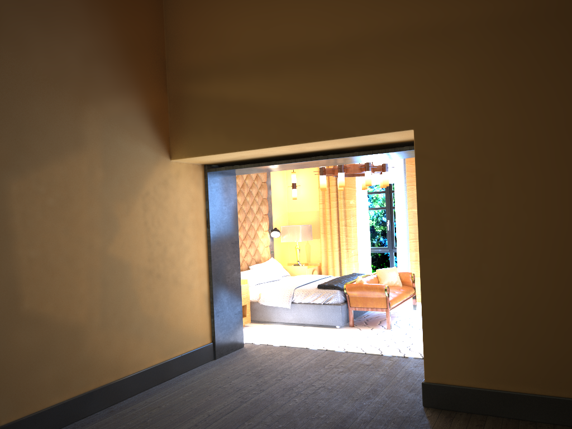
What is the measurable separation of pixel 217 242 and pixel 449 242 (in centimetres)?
276

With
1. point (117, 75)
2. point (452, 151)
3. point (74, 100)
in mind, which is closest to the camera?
point (452, 151)

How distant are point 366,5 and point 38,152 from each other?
2.85 metres

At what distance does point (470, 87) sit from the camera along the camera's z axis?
3710 mm

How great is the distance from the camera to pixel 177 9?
197 inches

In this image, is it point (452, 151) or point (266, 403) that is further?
point (266, 403)

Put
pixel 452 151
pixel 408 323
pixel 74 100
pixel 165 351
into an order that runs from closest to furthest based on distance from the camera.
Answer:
pixel 452 151, pixel 74 100, pixel 165 351, pixel 408 323

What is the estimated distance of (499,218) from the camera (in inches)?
144

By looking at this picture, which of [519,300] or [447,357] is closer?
[519,300]

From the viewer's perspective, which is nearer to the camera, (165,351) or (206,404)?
(206,404)

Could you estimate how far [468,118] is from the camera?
3723mm

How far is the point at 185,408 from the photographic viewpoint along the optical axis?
413cm

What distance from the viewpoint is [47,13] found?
3872mm

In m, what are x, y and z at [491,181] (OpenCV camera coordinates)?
(1.52, -0.32, 3.66)

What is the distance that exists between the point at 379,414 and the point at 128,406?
83.0 inches

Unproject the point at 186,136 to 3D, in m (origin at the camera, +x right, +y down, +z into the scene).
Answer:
(-1.00, -0.89, 4.98)

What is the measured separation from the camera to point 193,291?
5.33 meters

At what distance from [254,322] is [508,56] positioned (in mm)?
5215

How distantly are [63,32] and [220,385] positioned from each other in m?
3.36

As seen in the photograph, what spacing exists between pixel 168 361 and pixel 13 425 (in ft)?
5.29

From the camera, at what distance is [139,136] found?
4.70 metres

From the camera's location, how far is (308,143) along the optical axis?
4394mm

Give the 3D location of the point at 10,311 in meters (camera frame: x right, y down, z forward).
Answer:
(-1.96, 0.62, 3.52)
